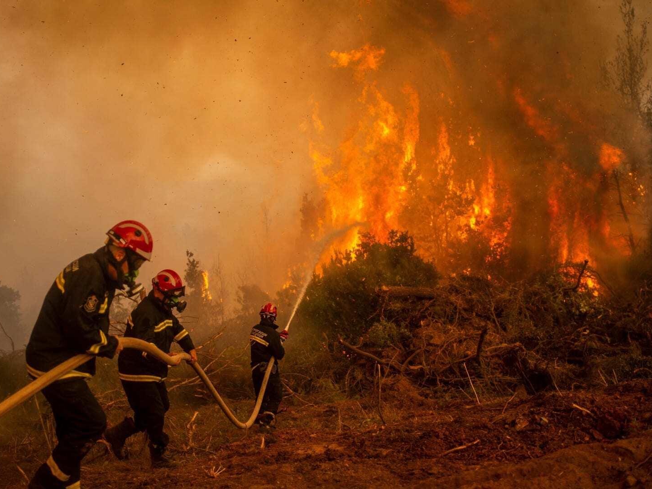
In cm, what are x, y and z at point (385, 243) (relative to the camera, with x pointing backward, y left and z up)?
(-1636, -188, 2)

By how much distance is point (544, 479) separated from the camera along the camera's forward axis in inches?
146

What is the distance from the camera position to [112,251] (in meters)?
4.42

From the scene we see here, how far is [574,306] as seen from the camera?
11.4m

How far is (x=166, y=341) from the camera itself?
6.43 meters

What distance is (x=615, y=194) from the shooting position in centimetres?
1962

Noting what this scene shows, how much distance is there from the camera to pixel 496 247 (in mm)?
20067

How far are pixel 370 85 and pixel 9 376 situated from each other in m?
19.7

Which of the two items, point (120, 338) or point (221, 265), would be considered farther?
point (221, 265)

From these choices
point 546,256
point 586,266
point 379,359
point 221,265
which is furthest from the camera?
point 221,265

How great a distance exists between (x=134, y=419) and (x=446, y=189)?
17926 mm

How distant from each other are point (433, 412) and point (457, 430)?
2.18 meters

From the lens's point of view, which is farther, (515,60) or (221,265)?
(221,265)

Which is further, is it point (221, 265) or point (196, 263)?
point (221, 265)

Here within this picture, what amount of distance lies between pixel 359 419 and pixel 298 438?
155cm

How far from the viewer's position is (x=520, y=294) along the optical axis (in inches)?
450

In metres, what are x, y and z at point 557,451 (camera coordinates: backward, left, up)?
(-4.30, -1.90, -1.70)

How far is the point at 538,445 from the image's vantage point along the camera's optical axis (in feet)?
15.3

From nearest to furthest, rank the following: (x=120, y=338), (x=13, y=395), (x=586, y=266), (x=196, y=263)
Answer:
(x=13, y=395) → (x=120, y=338) → (x=586, y=266) → (x=196, y=263)

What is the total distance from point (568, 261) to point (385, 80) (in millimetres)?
12073

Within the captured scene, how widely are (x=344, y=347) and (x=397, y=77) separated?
17.0m

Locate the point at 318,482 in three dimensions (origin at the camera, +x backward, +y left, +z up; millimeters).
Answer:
(-4667, 76, -2186)

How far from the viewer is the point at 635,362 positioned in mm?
9135
